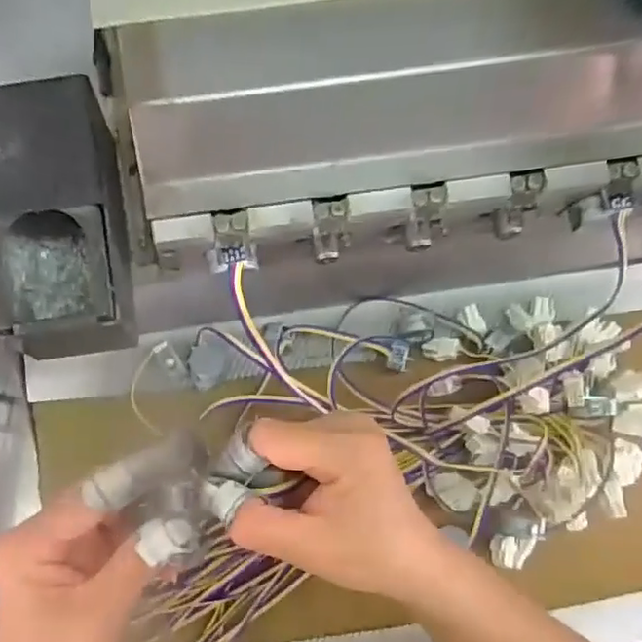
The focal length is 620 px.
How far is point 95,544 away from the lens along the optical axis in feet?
0.847

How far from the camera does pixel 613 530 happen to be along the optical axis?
520 millimetres

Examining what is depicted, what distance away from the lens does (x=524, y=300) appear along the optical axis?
0.477m

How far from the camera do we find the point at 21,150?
0.267 meters

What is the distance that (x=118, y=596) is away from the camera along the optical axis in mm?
222

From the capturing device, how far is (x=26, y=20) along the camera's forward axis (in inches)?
14.43

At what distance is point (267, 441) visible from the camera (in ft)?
0.802

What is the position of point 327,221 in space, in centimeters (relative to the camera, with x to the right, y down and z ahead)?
(-0.1, -4.0, 29.1)

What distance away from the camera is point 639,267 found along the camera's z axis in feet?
1.636

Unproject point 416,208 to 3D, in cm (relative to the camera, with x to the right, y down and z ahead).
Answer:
(3.8, -4.5, 29.9)

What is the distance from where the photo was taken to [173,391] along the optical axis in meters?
0.417

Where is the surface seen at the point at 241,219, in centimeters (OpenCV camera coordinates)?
(-3.9, -4.1, 28.0)
